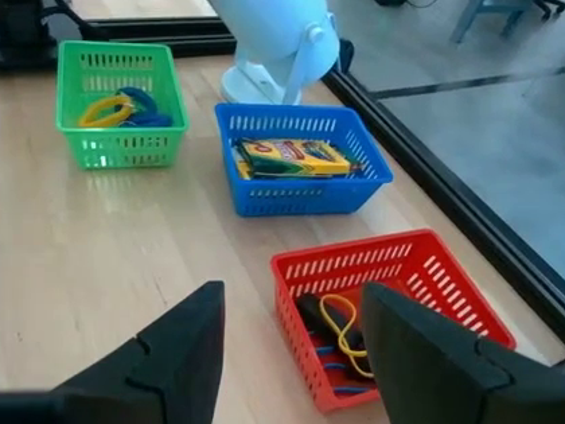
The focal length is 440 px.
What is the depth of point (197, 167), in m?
0.45
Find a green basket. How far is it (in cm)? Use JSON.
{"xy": [116, 107], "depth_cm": 47.5}
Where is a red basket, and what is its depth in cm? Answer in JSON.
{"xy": [319, 365], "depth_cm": 26.9}
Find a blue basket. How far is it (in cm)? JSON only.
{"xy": [302, 159], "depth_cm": 42.4}
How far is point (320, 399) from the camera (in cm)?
28.9
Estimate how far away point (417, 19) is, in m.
3.16
